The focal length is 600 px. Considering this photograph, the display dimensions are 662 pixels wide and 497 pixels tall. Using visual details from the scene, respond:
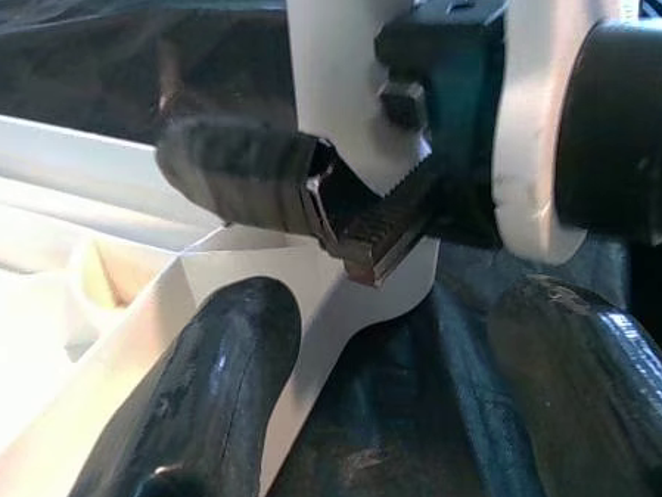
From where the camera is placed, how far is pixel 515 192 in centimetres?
11.2

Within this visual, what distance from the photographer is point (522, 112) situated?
0.107m

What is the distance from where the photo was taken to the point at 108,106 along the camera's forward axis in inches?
12.78

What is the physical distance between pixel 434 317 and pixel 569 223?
0.305ft

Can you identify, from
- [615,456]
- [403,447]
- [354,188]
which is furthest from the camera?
[403,447]

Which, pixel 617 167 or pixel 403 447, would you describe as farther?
pixel 403 447

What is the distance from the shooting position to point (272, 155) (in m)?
0.120

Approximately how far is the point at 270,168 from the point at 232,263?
4.9 cm

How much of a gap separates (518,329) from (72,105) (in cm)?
30.4

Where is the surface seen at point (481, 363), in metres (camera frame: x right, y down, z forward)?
(0.047, 0.036, 0.189)

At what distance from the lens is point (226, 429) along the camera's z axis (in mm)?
67

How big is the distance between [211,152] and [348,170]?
3.1 cm

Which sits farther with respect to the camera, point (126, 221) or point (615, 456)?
point (126, 221)

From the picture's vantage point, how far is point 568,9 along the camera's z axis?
3.98 inches

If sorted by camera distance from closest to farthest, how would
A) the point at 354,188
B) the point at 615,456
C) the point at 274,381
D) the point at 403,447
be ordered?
the point at 615,456 → the point at 274,381 → the point at 354,188 → the point at 403,447

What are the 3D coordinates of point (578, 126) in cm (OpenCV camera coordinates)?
(4.4, -2.2, 10.6)

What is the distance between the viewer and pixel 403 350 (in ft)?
0.642

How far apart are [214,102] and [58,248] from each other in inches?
5.36

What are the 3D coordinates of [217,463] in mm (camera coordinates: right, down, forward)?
(-12, 23, 63)

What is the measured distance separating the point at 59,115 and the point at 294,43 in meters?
0.213

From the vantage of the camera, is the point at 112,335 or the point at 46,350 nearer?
the point at 112,335

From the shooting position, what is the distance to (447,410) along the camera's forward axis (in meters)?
0.178

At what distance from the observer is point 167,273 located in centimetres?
15.6
